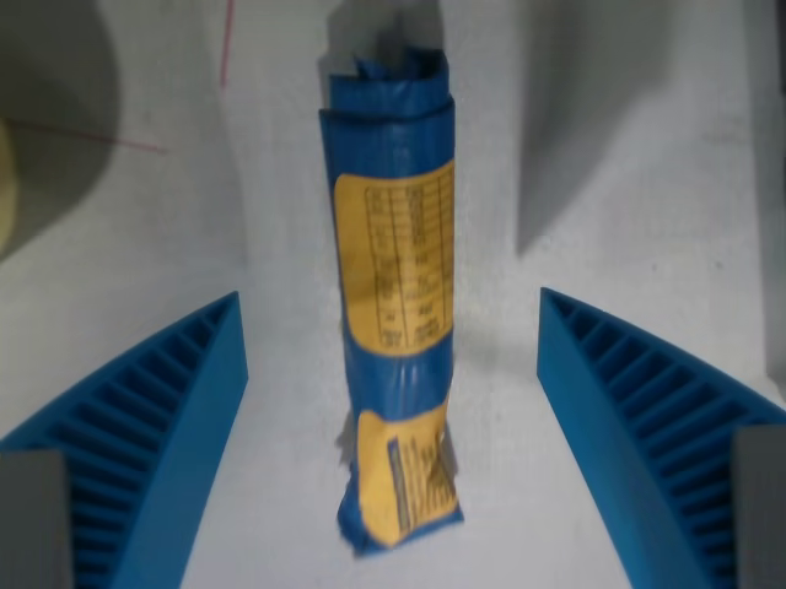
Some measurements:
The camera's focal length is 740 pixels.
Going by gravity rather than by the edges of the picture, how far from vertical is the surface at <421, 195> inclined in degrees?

about 72 degrees

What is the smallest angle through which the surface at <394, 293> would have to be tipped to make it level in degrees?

about 15 degrees

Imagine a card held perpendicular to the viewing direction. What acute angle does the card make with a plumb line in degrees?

about 65 degrees

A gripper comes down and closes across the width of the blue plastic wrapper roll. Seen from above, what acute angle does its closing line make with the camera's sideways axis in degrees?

about 2 degrees

